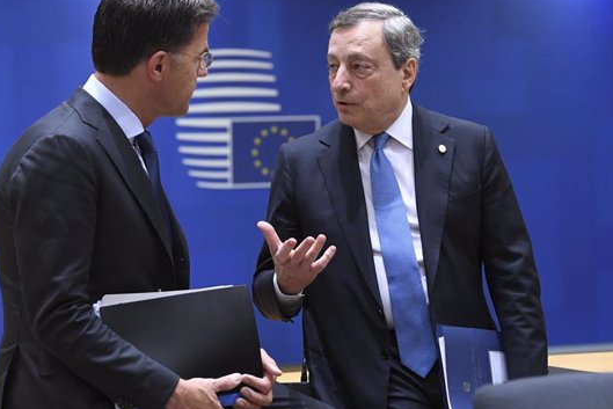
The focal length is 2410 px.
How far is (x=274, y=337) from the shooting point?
1255 cm

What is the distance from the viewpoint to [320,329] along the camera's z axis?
656 cm

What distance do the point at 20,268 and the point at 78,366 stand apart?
25cm

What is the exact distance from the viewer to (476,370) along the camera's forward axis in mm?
6299

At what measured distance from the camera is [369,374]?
6.37 m

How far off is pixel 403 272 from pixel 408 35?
727 mm

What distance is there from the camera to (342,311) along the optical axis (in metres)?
6.47

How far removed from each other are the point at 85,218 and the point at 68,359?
300mm

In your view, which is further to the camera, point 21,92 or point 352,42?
point 21,92

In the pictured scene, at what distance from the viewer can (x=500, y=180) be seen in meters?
6.58

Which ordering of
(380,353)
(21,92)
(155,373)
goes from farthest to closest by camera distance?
(21,92)
(380,353)
(155,373)

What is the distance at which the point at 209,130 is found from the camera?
482 inches

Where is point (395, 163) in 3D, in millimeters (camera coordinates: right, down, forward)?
(245, -111, 6626)

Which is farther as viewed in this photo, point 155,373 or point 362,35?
point 362,35

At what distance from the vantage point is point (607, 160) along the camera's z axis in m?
13.4

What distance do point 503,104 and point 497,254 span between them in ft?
21.7

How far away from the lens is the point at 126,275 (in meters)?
5.32

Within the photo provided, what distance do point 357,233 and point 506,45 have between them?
6.79 m

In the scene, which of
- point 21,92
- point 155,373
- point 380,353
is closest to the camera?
point 155,373

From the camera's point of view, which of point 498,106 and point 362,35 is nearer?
point 362,35

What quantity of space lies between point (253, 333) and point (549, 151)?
786 cm

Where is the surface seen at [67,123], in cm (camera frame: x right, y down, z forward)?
(-52, -18, 528)

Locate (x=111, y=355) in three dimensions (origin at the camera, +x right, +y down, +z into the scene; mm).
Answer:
(-406, 315, 5035)
